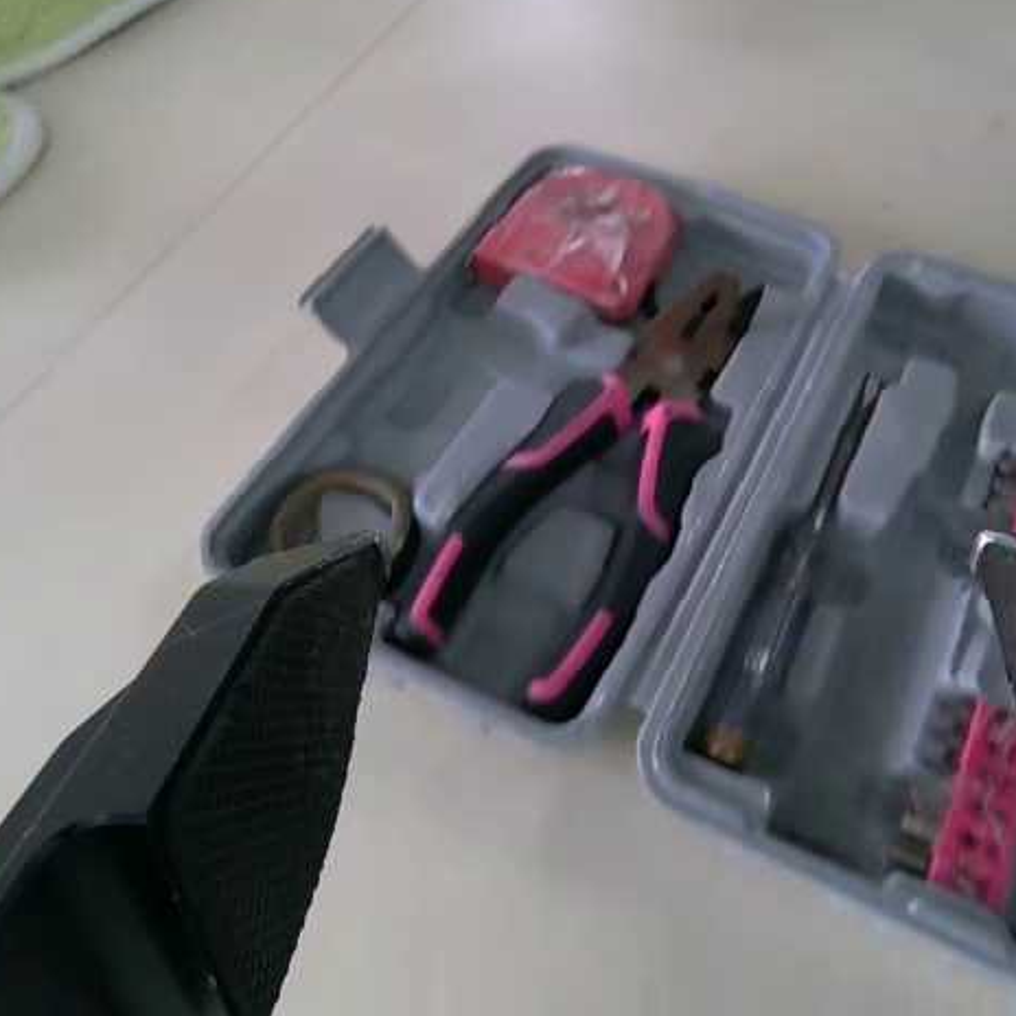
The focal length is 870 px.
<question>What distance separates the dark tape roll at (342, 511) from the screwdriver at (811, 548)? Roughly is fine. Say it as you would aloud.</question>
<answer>One hundred thirty-two millimetres.</answer>
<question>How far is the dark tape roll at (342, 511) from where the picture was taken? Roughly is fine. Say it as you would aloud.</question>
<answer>Two hundred forty-six millimetres.</answer>
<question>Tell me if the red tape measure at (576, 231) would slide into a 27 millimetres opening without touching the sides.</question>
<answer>No.</answer>
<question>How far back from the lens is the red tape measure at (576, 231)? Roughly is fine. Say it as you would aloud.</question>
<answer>Two hundred ninety-one millimetres.</answer>
